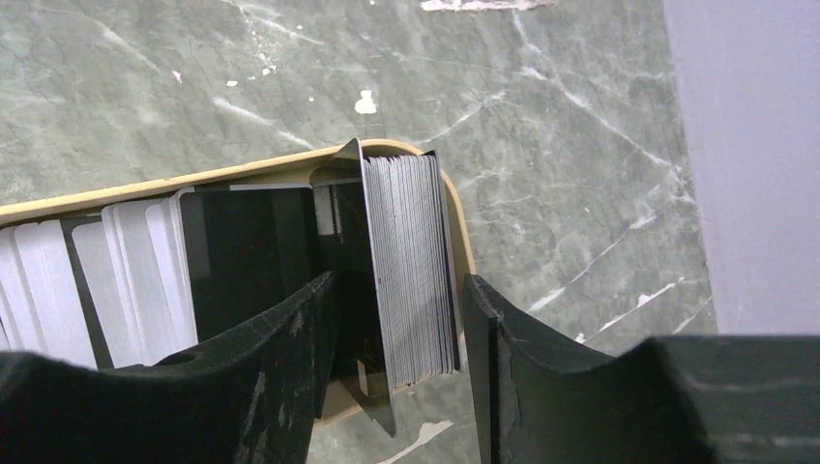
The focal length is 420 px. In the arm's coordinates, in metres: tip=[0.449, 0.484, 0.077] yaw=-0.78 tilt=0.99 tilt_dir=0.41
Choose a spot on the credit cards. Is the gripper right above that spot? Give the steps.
Credit cards: pixel (411, 261)
Where the gripper would land: (397, 281)
Error right in the image ≈ 0.006 m
Error up in the image ≈ 0.007 m
Image right, in the arm's axes = (cos(yaw), sin(yaw)) = (cos(-0.78), sin(-0.78)) = (0.711, -0.703)
Image up, in the arm's axes = (-sin(yaw), cos(yaw)) = (0.703, 0.711)
Move = error right × image right + error up × image up = 0.006 × (0.711, -0.703) + 0.007 × (0.703, 0.711) = (0.009, 0.001) m
Target = tip + move = (0.449, 0.484) + (0.009, 0.001) = (0.458, 0.485) m
Length of the move = √(0.009² + 0.001²) = 0.009 m
Lined up (within 0.02 m)? 0.009 < 0.02, so yes
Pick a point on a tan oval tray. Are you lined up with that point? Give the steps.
Tan oval tray: pixel (116, 191)
Where the gripper would land: (397, 281)
Error right in the image ≈ -0.088 m
Error up in the image ≈ 0.031 m
Image right, in the arm's axes = (cos(yaw), sin(yaw)) = (cos(-0.78), sin(-0.78)) = (0.711, -0.703)
Image up, in the arm's axes = (-sin(yaw), cos(yaw)) = (0.703, 0.711)
Move = error right × image right + error up × image up = -0.088 × (0.711, -0.703) + 0.031 × (0.703, 0.711) = (-0.041, 0.084) m
Target = tip + move = (0.449, 0.484) + (-0.041, 0.084) = (0.408, 0.568) m
Length of the move = √((-0.041)² + 0.084²) = 0.093 m
Lined up (within 0.02 m)? 0.093 ≥ 0.02, so no
